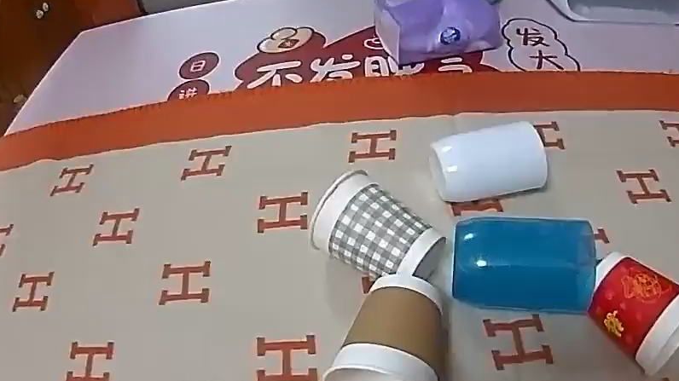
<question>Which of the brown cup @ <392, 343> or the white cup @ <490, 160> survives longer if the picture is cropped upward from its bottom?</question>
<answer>the white cup</answer>
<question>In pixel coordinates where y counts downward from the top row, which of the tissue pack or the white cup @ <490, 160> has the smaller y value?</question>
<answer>the tissue pack</answer>
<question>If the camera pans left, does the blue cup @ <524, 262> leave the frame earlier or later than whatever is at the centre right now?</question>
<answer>earlier</answer>
